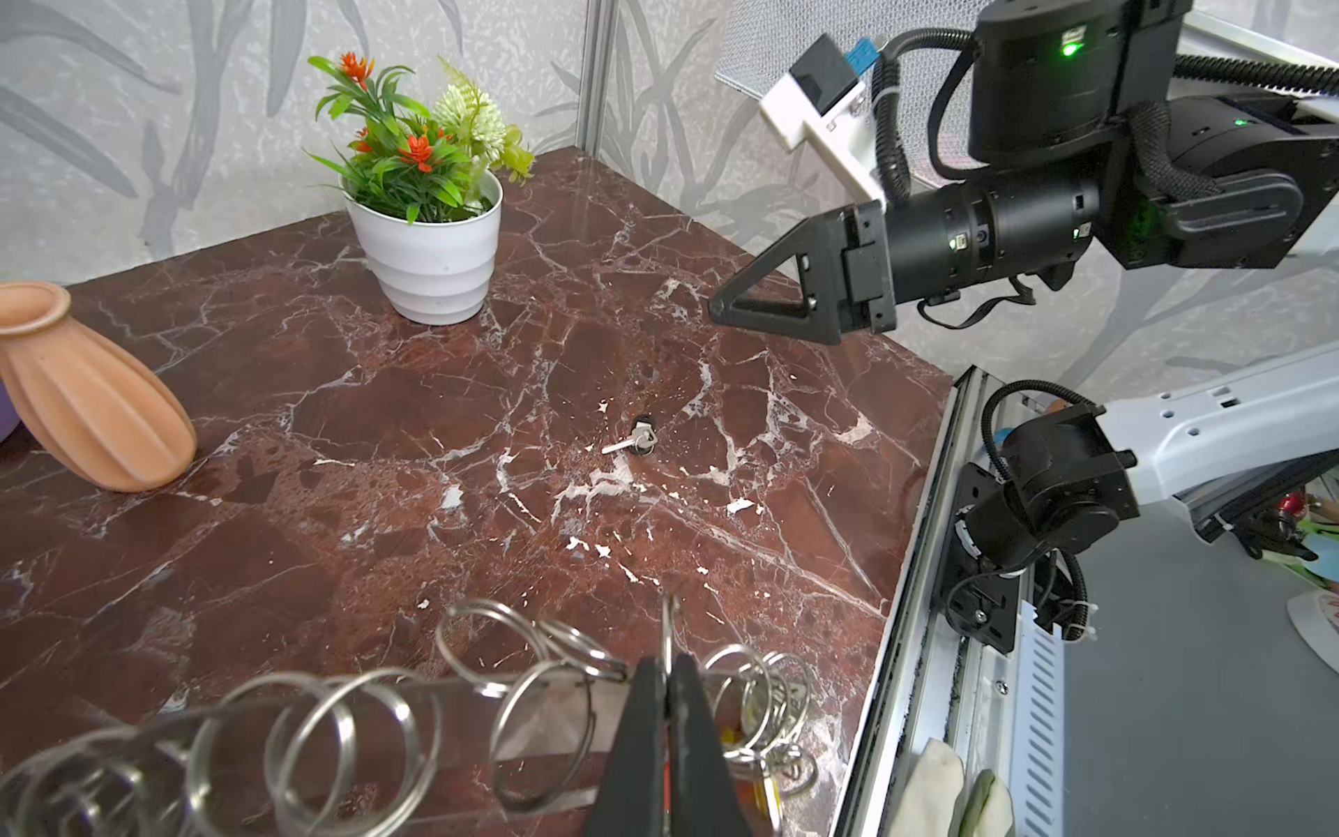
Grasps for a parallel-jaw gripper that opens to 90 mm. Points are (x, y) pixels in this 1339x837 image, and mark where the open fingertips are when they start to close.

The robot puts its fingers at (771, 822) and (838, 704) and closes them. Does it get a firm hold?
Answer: No

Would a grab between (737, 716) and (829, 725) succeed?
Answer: Yes

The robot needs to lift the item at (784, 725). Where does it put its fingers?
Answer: [[732, 760], [808, 663]]

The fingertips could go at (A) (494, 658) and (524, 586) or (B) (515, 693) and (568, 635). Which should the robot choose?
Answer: A

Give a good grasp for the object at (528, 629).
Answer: [[498, 647], [529, 601]]

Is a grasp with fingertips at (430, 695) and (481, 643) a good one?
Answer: Yes

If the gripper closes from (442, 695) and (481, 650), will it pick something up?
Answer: Yes

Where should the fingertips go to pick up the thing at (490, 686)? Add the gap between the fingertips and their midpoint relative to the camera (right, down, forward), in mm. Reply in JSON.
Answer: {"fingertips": [[439, 689], [474, 649]], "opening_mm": 27, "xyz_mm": [-132, 148, 295]}

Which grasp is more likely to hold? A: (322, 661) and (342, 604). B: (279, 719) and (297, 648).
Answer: B

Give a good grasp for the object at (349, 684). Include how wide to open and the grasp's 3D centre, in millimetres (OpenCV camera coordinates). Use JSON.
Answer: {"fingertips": [[381, 647], [389, 704]], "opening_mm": 32, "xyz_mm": [-171, 146, 284]}

